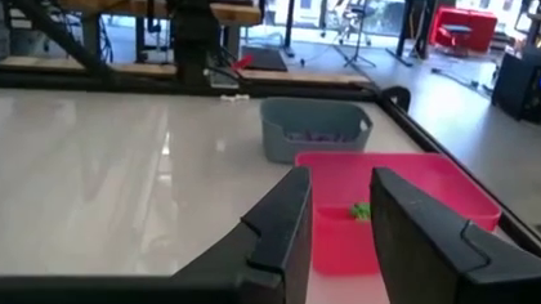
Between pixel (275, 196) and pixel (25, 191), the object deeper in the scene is pixel (25, 191).
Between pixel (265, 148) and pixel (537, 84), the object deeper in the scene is pixel (537, 84).
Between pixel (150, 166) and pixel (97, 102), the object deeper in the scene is pixel (97, 102).
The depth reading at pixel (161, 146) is 58.8 centimetres.
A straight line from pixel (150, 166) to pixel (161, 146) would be 5.7 centimetres long.
